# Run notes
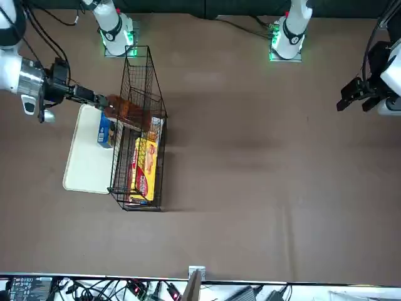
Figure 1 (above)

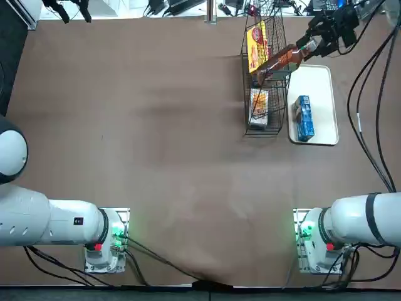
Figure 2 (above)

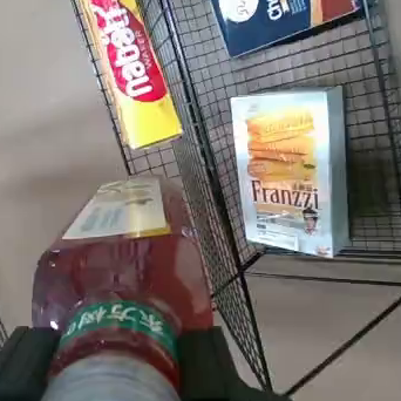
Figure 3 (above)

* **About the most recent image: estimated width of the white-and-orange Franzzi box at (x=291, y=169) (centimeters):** 10.3
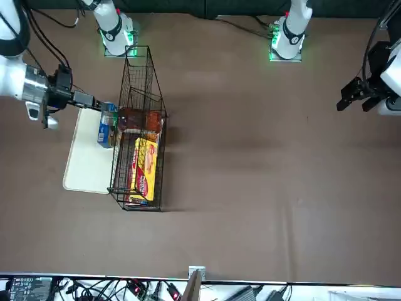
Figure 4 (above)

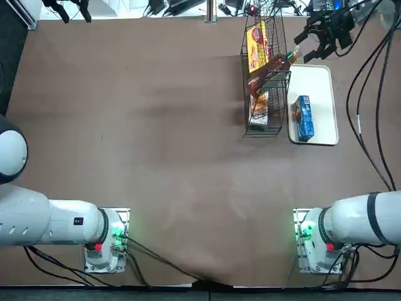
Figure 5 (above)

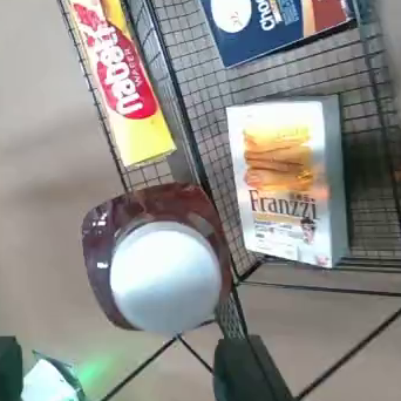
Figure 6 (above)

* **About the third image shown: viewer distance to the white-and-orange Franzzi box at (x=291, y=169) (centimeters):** 42.6
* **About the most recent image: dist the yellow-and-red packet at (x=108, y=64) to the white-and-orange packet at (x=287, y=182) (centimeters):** 22.0
